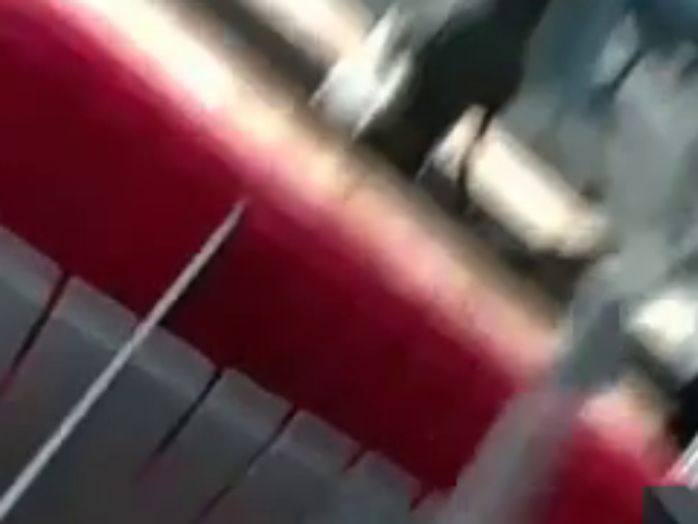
Between the point at (146, 505) and the point at (301, 135), the object deeper in the scene is the point at (301, 135).
The camera is separated from the point at (143, 120) by 41.2 cm.
Of the pair the point at (181, 446) and the point at (460, 16), the one farther out is the point at (460, 16).
The point at (330, 94) appears at a camera distance of 83.9 cm.
The distance between the lens and the point at (411, 56) is 78.8 cm.
The distance from the point at (411, 56) to the point at (143, 120) is 41.4 cm.
The actual distance between the point at (301, 135) and the point at (146, 505) is close to 45.9 cm.
